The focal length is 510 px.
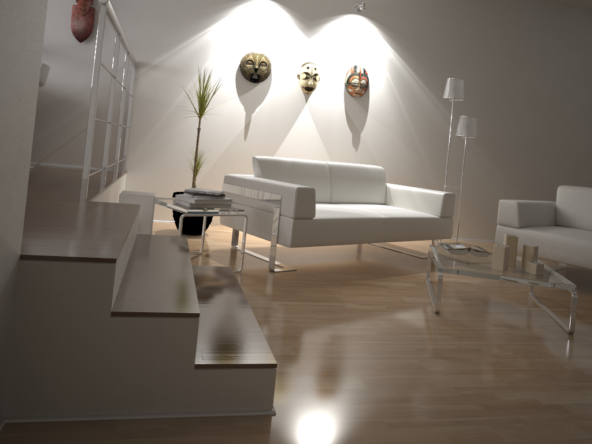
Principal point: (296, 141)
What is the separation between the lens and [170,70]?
4870 millimetres

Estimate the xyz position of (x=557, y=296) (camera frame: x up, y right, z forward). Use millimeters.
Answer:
(-1050, 1759, 3411)

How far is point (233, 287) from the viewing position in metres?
2.34

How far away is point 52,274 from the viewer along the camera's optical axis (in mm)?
1402

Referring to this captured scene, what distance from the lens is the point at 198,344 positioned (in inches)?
64.8

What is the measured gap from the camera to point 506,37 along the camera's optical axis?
227 inches

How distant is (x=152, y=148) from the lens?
4.83 m

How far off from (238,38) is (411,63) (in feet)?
6.20

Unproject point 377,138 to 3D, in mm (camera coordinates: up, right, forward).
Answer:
(27, 864, 5388)

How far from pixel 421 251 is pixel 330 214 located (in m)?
1.52

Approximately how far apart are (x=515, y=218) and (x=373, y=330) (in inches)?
82.9

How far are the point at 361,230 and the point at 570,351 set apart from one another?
4.99 feet

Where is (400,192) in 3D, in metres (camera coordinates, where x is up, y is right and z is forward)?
(-0.46, 0.95, 4.56)

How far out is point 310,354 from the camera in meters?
2.03

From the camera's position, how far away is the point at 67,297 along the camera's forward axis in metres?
1.41

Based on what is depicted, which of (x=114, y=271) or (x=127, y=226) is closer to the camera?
(x=114, y=271)

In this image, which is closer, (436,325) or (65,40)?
(436,325)

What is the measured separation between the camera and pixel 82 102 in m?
4.68

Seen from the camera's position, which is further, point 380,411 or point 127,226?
point 127,226

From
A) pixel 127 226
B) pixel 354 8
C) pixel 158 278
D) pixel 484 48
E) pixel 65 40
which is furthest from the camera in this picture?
pixel 484 48

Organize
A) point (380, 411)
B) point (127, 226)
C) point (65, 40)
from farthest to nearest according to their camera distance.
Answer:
point (65, 40) → point (127, 226) → point (380, 411)

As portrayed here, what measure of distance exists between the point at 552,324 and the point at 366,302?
3.35ft

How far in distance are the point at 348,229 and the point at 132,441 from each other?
91.8 inches
